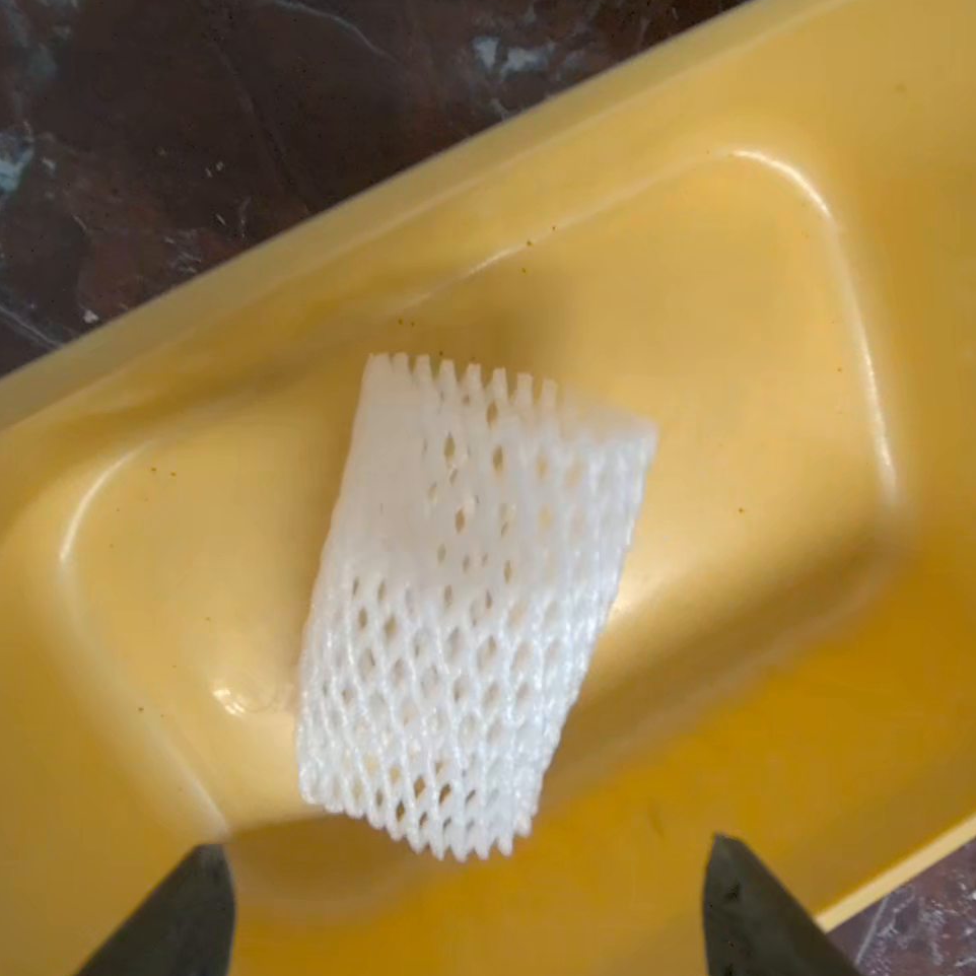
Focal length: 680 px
| L/R of the yellow tray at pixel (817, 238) w.r.t. gripper | right |
| forward distance from the fingertips along the approach axis to the yellow tray (centimeters) | 13 |
| the yellow tray vertical offset from gripper line, gripper frame (centimeters) | up by 6 |
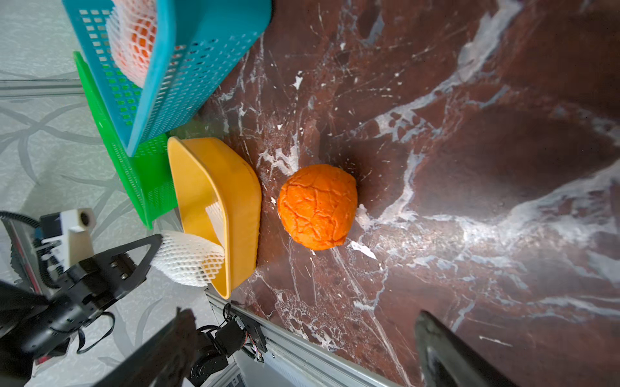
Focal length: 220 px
| L/R of the yellow tray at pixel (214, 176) w.r.t. gripper | left |
| forward distance from the fingertips along the approach axis to the orange at pixel (317, 200) (centimeters) | 8 |
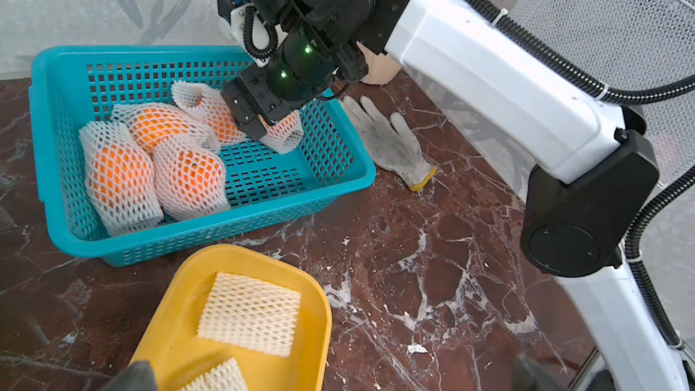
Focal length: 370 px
| L/R of the yellow tray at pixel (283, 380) w.r.t. gripper | left |
| forward distance from the fingertips along the approach axis to the yellow tray (centimeters) | 19 |
